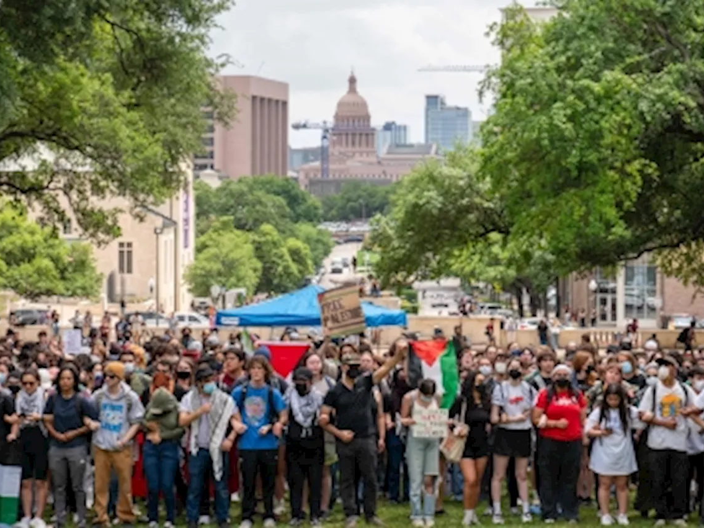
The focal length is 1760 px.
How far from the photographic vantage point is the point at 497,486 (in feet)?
56.9

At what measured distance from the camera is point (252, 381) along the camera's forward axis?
1690cm

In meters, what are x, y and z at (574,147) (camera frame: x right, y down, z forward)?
(4.23, -2.20, 33.31)

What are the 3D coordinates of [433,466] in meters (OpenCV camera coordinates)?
(0.81, 2.00, 17.34)

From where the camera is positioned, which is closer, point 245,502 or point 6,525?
point 6,525

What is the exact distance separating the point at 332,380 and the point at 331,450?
0.72 m

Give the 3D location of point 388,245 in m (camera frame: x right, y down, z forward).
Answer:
(1.05, -0.53, 50.37)

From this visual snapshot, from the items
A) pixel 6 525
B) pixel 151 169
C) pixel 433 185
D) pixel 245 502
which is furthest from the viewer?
pixel 433 185

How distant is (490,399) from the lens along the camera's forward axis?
57.2ft

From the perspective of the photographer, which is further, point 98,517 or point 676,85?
point 676,85

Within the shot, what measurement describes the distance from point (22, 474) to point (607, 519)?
5.69 metres

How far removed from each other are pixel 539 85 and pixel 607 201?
2.58 m

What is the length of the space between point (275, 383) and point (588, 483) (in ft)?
12.3

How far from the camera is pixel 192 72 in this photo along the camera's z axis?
3258 centimetres

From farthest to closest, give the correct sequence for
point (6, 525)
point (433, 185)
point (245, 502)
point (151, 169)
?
point (433, 185), point (151, 169), point (245, 502), point (6, 525)

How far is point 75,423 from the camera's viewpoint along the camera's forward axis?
16816mm

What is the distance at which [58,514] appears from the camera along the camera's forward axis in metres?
16.9

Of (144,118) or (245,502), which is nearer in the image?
(245,502)

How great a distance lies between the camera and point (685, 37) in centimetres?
3330

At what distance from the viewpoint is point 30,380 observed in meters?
16.9

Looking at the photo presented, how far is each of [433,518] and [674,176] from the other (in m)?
21.1

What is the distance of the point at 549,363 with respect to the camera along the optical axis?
60.0ft

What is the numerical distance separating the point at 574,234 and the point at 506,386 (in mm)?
17310
